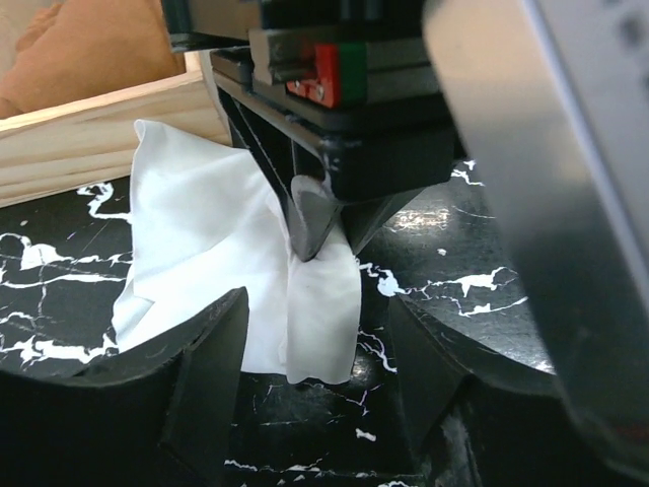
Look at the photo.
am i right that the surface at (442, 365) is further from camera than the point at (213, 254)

No.

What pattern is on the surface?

It has irregular white, marble-like veins on black.

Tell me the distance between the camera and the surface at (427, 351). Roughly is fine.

Around 4 inches.

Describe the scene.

A black robotic gripper is over a piece of white cloth lying on a dark, marble-look surface. Behind the cloth, at the upper left, is a light wooden edge with something orange-brown beyond it. Large dark and grey parts of the equipment fill the right side and bottom of the view.

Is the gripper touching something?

Yes, its jaws appear to be pinching a piece of fabric.

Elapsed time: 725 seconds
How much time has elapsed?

725 seconds

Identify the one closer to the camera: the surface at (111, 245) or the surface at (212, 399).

The surface at (212, 399).

